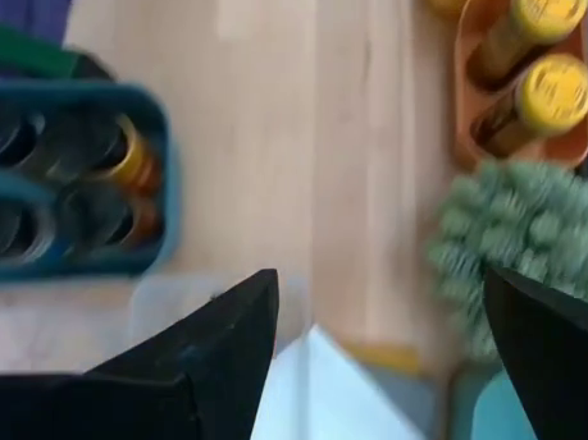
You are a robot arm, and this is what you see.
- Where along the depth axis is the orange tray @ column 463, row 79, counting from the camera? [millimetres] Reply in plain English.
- Estimated at 350 millimetres.
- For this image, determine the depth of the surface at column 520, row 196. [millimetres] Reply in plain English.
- 251 millimetres from the camera.
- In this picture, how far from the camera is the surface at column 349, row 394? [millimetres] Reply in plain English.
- 338 millimetres or so.
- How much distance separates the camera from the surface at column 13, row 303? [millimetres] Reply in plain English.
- Depth: 377 millimetres.
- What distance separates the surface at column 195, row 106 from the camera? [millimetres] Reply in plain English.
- About 399 millimetres.
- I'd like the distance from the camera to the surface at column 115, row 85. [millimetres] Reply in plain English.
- Its depth is about 316 millimetres.
